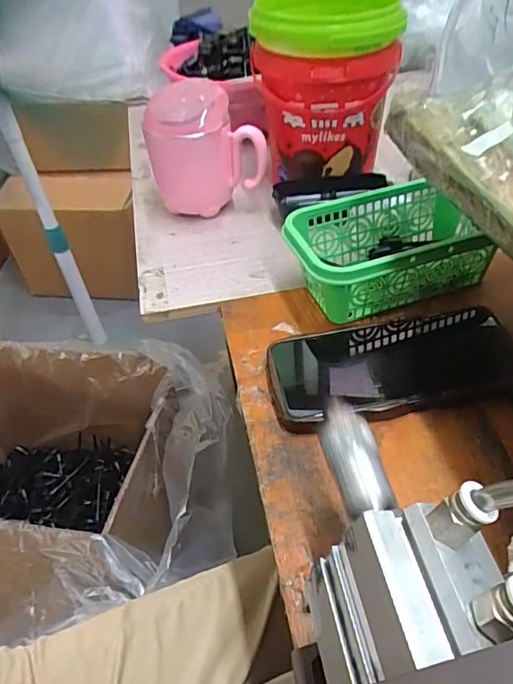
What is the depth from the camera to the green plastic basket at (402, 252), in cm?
39.4
